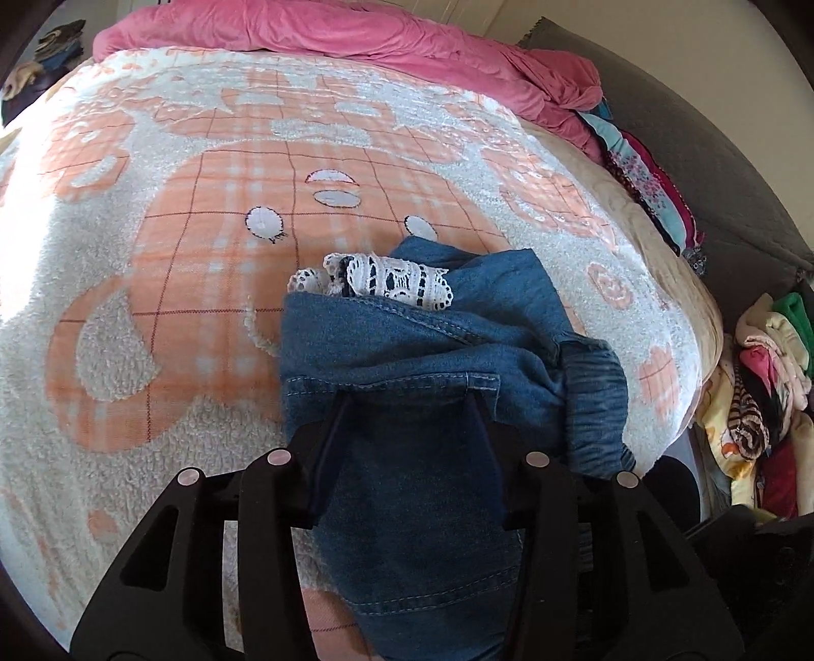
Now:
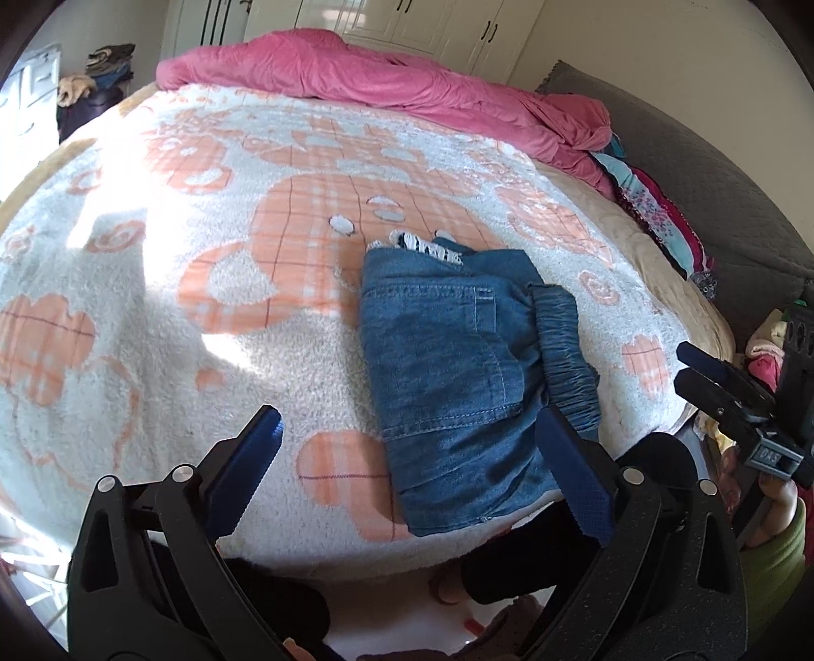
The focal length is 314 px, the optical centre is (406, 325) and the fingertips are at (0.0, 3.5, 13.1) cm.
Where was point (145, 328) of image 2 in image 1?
[24, 445]
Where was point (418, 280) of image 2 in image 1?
[370, 372]
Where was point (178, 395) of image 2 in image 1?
[78, 542]
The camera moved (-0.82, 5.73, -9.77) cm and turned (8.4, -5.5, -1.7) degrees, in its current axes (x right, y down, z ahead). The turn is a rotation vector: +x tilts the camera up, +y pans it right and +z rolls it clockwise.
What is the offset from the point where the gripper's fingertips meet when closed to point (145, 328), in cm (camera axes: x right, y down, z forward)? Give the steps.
In image 1: (24, 445)
Lens distortion: too large to triangulate
Estimated depth ≈ 15.4 cm
Right of the camera ≈ -17.3 cm
Down from the camera ≈ 0.2 cm
Offset = (right, down, depth) - fingertips = (-17.3, 0.2, 15.4) - (0.0, 3.5, 13.1) = (-17.3, -3.3, 2.3) cm
Is that point where the fingertips would close? no
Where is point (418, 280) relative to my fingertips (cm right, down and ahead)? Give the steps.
In image 1: (370, 372)
Lens distortion: small
Corrected for the turn = (370, 372) rotated by (-8.4, 5.5, 1.7) degrees = (398, 419)
Shift in y = 419 - 280 = 139 px
Pixels from centre = 419 - 325 = 94 px
Depth = (focal length × move down - pixels from centre × move ahead) / shift = (314 × 5.73 - 94 × (-9.77)) / 139 = (1799.22 - (-918.38)) / 139 = 2717.6 / 139 = 19.6 cm
Right of the camera = (x - centre x) × depth / focal length = (418 - 406) × 19.6 / 314 = 0.7 cm
Down from the camera = (y - centre y) × depth / focal length = (280 - 325) × 19.6 / 314 = -2.8 cm
Offset = (right, down, depth) - fingertips = (0.7, -2.8, 19.6) - (0.0, 3.5, 13.1) = (0.7, -6.3, 6.5) cm
Is that point where the fingertips would close? no
